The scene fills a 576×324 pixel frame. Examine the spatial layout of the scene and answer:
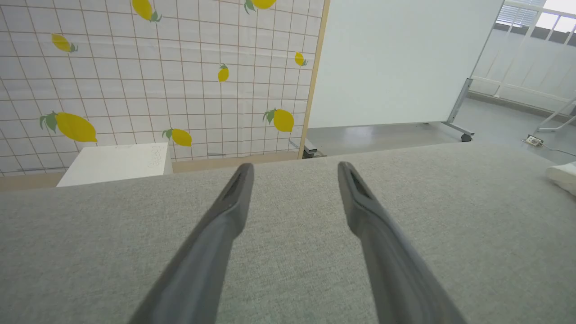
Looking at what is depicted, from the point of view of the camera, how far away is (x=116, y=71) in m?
0.54

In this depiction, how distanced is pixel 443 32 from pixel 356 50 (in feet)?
1.71

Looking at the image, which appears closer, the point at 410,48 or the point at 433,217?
the point at 433,217

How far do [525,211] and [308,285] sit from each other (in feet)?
0.88

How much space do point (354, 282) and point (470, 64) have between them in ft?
5.40

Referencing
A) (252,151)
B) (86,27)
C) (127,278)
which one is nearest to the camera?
(127,278)

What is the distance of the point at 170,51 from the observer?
559 millimetres

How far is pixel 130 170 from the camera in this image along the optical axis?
540 millimetres

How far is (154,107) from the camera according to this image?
0.61m

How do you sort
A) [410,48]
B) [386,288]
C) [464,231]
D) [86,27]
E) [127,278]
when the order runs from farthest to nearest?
[410,48] > [86,27] > [464,231] > [127,278] > [386,288]

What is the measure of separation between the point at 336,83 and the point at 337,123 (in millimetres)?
206

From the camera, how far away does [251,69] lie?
25.83 inches

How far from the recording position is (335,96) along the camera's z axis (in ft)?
3.37

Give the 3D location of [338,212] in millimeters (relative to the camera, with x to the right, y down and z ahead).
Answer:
(48, 54, 201)

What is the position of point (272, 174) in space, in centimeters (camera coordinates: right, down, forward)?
(-1.5, 2.4, 24.9)

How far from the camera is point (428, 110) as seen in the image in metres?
1.32

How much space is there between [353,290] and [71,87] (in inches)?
28.64

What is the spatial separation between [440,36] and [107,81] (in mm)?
1386

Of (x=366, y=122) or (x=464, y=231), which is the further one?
(x=366, y=122)

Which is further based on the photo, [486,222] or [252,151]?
[252,151]

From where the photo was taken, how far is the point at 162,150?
641mm

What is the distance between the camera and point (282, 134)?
0.81 metres

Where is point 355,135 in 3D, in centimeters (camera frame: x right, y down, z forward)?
(38.8, -9.9, 124.2)
